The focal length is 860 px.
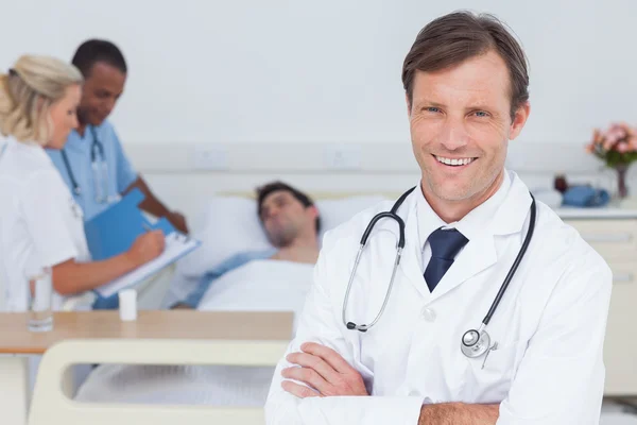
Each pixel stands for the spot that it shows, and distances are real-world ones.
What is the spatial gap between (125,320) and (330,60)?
1.76 metres

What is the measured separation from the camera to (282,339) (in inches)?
76.7

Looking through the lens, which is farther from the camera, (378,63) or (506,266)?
(378,63)

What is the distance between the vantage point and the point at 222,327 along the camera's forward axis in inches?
81.0

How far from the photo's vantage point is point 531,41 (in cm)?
350

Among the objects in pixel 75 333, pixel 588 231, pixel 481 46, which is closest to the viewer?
pixel 481 46

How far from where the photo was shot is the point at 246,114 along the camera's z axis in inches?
140

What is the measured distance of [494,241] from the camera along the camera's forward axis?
1395 mm

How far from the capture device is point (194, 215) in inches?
142

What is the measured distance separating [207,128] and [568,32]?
1532 millimetres

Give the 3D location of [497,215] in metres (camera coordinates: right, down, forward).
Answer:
(0.29, 0.00, 1.41)

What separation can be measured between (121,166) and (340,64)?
0.98 m

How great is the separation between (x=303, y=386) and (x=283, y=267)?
1.41 metres

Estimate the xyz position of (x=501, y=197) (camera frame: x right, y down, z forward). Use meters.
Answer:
(0.30, -0.03, 1.42)

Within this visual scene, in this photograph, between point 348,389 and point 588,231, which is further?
point 588,231

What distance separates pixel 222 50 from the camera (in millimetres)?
3539

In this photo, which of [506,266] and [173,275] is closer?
[506,266]

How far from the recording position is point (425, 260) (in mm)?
1465

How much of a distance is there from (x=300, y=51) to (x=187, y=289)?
108 cm

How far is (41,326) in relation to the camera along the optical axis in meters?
2.02

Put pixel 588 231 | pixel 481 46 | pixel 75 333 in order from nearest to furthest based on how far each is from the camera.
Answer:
pixel 481 46 → pixel 75 333 → pixel 588 231

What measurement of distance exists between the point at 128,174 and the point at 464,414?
7.48ft

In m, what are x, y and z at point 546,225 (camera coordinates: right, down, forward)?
(0.37, 0.02, 1.38)
